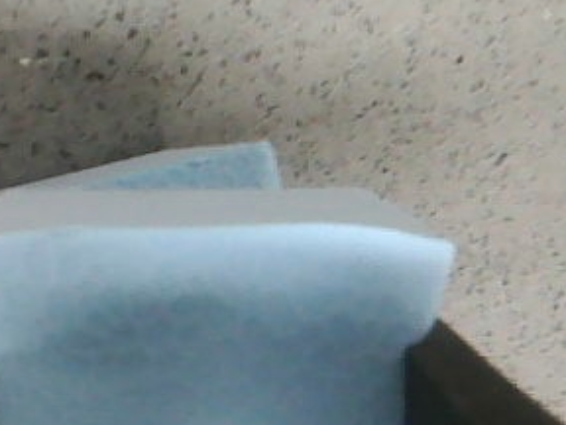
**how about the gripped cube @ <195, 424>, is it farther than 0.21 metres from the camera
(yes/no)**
no

